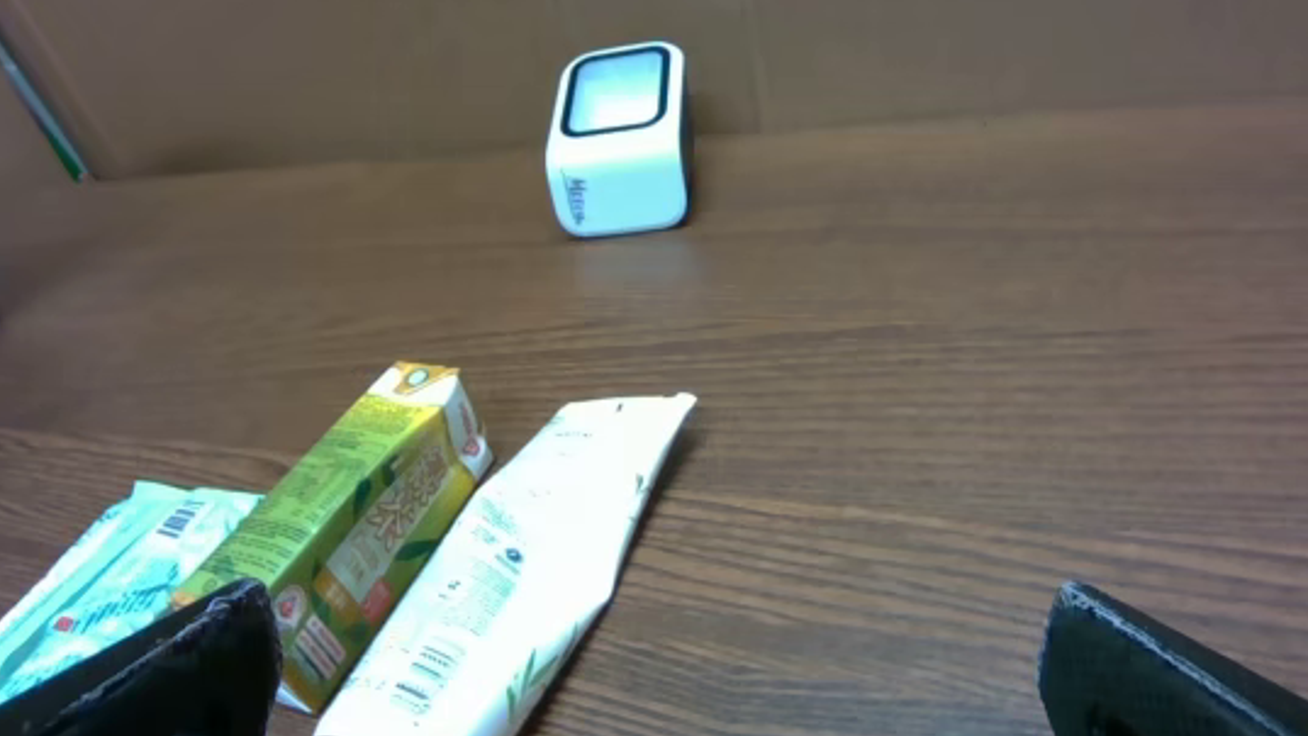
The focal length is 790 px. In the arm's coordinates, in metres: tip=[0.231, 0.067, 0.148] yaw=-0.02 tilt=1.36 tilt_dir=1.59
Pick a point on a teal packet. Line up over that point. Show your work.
Teal packet: pixel (96, 598)
Spot straight below the gripper: below the image
Error right in the image ≈ -0.260 m
Error up in the image ≈ 0.133 m
Image right, in the arm's axes = (cos(yaw), sin(yaw)) = (cos(-0.02), sin(-0.02)) = (1.000, -0.020)
Image up, in the arm's axes = (-sin(yaw), cos(yaw)) = (0.020, 1.000)
Move = error right * image right + error up * image up = -0.260 * (1.000, -0.020) + 0.133 * (0.020, 1.000) = (-0.257, 0.138) m
Goal = tip + move = (0.231, 0.067) + (-0.257, 0.138) = (-0.026, 0.205) m
Length of the move = sqrt((-0.257)^2 + 0.138^2) = 0.292 m
Lined up already (within 0.02 m)? 0.292 >= 0.02, so no
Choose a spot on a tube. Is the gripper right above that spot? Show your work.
Tube: pixel (507, 595)
Spot straight below the gripper: below the image
Error right in the image ≈ -0.079 m
Error up in the image ≈ 0.108 m
Image right, in the arm's axes = (cos(yaw), sin(yaw)) = (cos(-0.02), sin(-0.02)) = (1.000, -0.020)
Image up, in the arm's axes = (-sin(yaw), cos(yaw)) = (0.020, 1.000)
Move = error right * image right + error up * image up = -0.079 * (1.000, -0.020) + 0.108 * (0.020, 1.000) = (-0.077, 0.110) m
Goal = tip + move = (0.231, 0.067) + (-0.077, 0.110) = (0.154, 0.177) m
Length of the move = sqrt((-0.077)^2 + 0.110^2) = 0.134 m
Lined up (within 0.02 m)? 0.134 >= 0.02, so no
